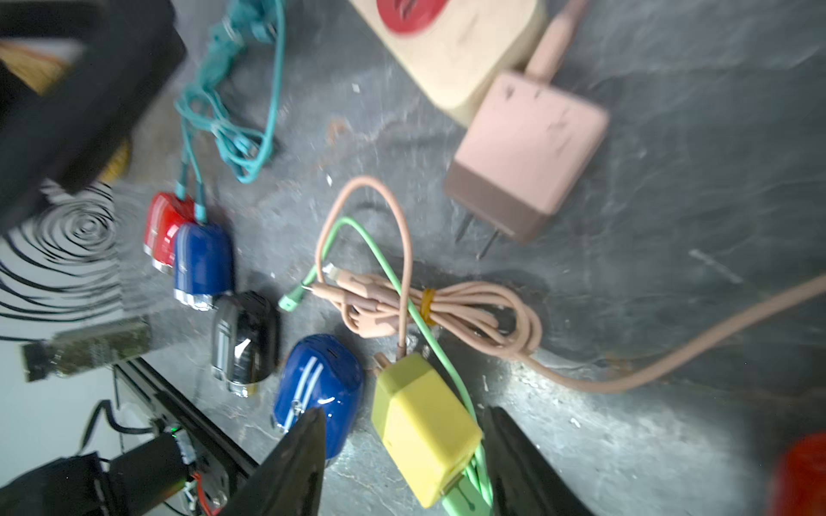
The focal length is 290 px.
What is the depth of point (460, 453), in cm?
11.1
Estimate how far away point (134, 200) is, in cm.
38.7
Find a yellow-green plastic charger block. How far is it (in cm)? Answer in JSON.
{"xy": [428, 431], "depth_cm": 11.4}
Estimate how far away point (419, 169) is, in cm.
15.1
